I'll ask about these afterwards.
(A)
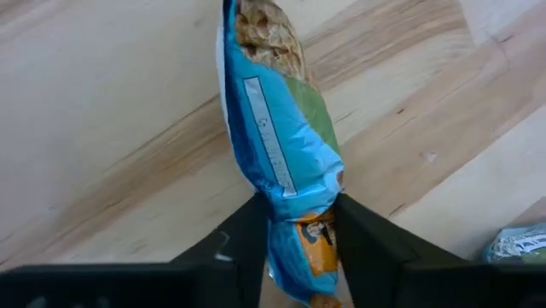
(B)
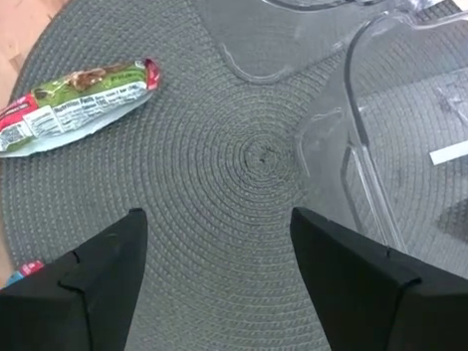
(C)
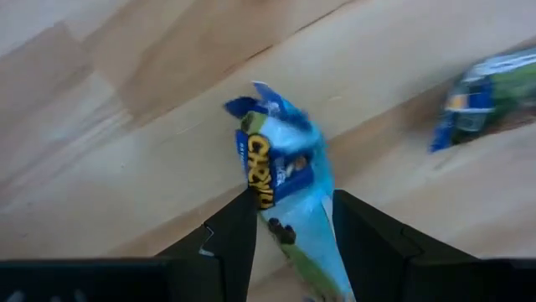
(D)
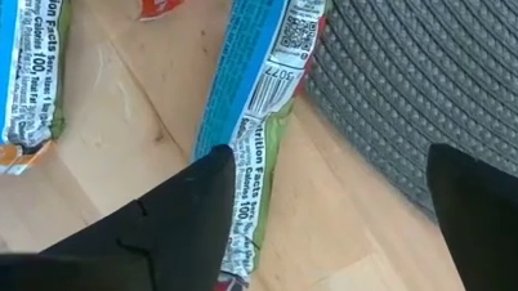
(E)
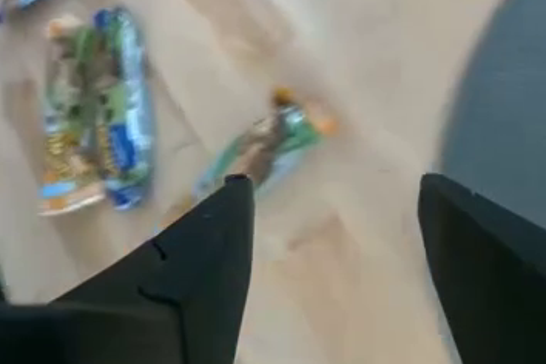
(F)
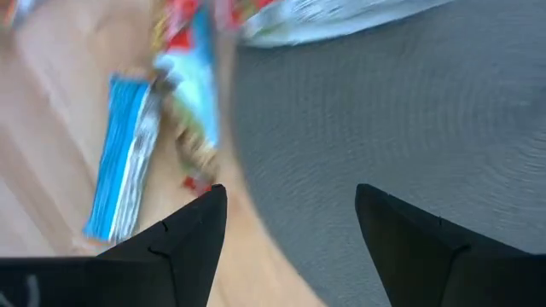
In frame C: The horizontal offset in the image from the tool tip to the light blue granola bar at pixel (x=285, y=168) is 4 millimeters left.
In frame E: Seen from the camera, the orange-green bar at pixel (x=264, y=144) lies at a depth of 258 millimeters.
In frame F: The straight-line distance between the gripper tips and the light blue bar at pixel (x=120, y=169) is 121 millimeters.
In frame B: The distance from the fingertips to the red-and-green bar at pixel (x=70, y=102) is 157 millimeters.
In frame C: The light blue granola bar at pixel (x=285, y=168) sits 106 millimeters from the camera.
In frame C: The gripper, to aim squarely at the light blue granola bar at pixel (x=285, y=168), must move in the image up.
